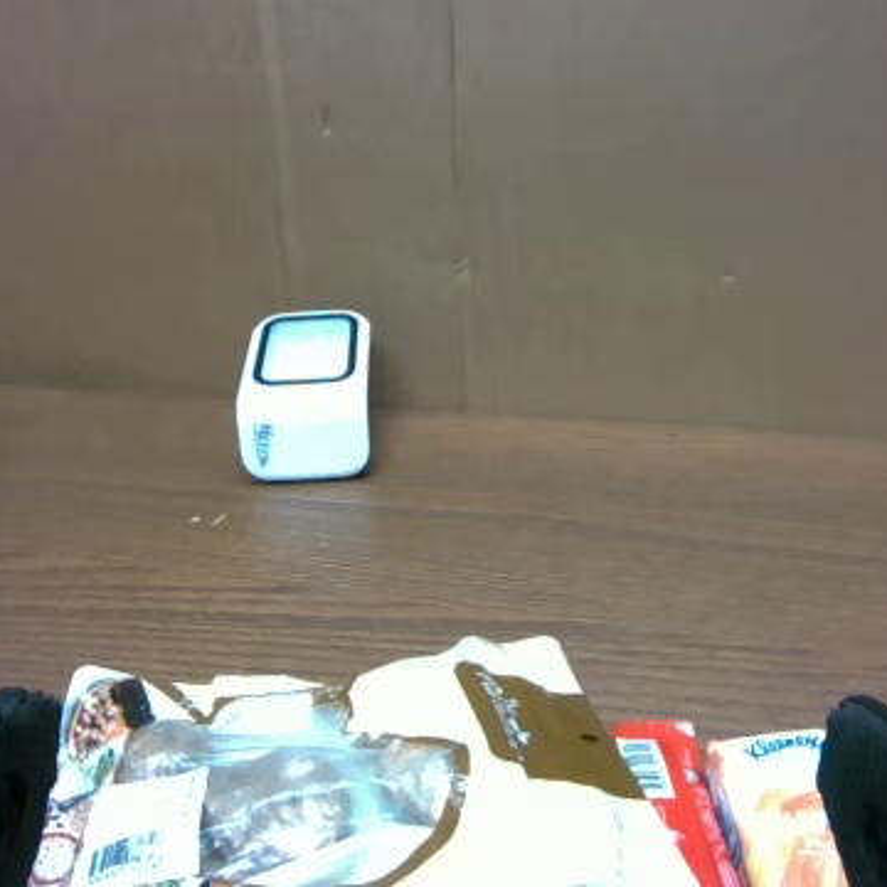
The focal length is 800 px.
According to the wrist camera, the white barcode label @ 144,821 sits relative to the claw's center line at 151mm down.
Compared with the jaws, the white barcode label @ 144,821 is off to the left.
Compared with the fingertips, the red stick packet sits off to the side by 86mm right.
Seen from the hand camera, aiming at the red stick packet calls for a shift down.
